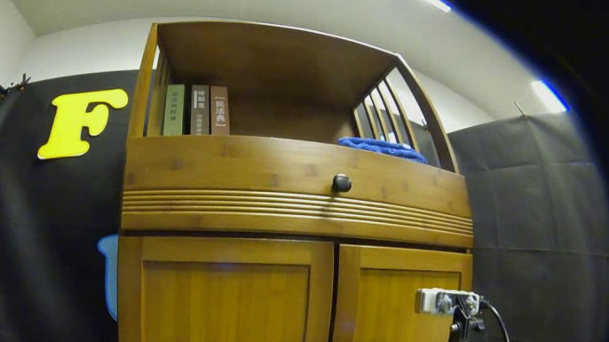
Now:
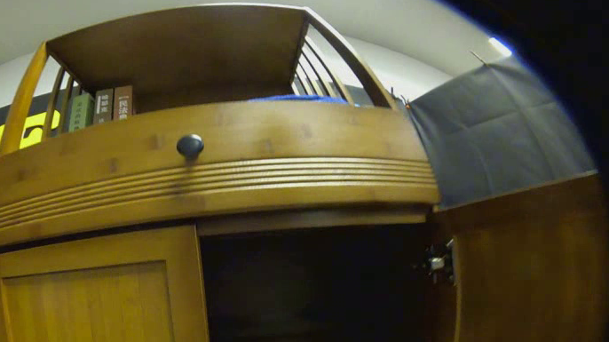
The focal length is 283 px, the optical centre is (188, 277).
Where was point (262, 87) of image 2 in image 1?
[331, 107]
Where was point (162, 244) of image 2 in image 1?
[309, 253]
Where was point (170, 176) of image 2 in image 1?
[320, 201]
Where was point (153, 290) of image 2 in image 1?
[296, 288]
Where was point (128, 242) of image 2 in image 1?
[283, 247]
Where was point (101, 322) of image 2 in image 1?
[248, 311]
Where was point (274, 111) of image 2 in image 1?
[388, 164]
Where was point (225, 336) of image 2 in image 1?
hidden
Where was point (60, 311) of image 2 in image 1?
[208, 298]
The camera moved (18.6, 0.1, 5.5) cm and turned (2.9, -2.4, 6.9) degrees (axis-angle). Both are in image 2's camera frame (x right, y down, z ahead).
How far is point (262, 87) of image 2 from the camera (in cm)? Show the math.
Same point in image 1: (331, 107)
Lens distortion: too large to triangulate
Depth by eye ≈ 62.0 cm
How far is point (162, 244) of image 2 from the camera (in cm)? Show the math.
Same point in image 1: (309, 253)
Lens distortion: too large to triangulate
Depth by eye ≈ 27.3 cm
